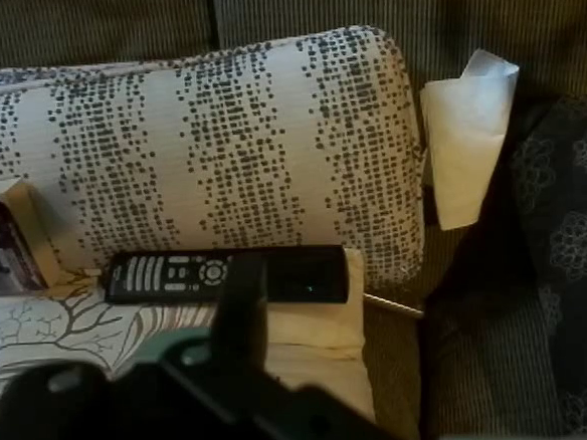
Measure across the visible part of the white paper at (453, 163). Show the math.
True size ≈ 19.7 cm
Edges: (440, 228), (476, 51)
Size in pixels = √((476 − 440)² + (228 − 51)²) = 181 px
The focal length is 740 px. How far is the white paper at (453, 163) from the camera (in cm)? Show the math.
Depth = focal length × true size / size in pixels = 740 × 19.7 / 181 = 80.5 cm
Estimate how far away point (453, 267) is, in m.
0.90
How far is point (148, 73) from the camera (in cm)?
69.8
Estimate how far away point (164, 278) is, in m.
0.69
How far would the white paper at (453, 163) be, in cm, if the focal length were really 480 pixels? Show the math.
Depth = focal length × true size / size in pixels = 480 × 19.7 / 181 = 52.2 cm
